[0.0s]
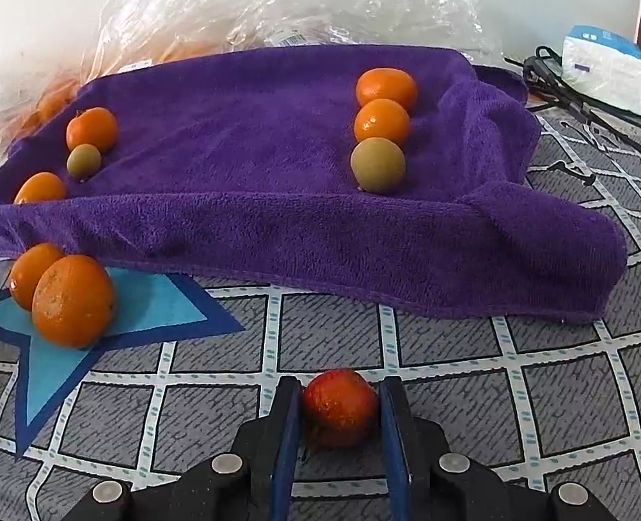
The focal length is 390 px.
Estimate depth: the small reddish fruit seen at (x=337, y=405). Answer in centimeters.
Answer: 10.4cm
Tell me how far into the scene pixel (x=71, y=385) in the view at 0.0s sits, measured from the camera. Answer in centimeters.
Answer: 13.5cm
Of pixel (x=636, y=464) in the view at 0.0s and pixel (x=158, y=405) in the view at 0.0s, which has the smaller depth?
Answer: pixel (x=636, y=464) in the view at 0.0s
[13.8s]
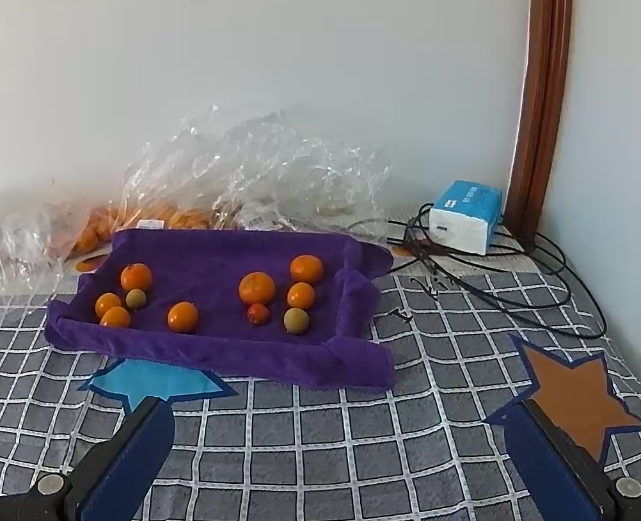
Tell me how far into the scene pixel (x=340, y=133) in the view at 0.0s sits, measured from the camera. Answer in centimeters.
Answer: 23.3cm
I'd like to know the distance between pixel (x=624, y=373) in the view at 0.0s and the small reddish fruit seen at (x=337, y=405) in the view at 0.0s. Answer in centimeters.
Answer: 10.6cm
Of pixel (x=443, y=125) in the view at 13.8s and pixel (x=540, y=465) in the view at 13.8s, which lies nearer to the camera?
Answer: pixel (x=540, y=465) in the view at 13.8s
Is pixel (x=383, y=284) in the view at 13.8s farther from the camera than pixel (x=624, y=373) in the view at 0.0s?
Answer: yes
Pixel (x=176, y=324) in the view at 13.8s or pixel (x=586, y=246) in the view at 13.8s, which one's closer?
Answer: pixel (x=176, y=324) in the view at 13.8s
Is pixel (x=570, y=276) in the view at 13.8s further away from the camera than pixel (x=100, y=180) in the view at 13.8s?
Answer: no
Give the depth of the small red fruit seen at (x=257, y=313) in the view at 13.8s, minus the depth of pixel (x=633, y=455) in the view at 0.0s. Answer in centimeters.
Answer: 32.8cm
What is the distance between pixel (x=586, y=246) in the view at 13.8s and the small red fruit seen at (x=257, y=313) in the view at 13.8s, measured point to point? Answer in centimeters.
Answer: 49.6cm
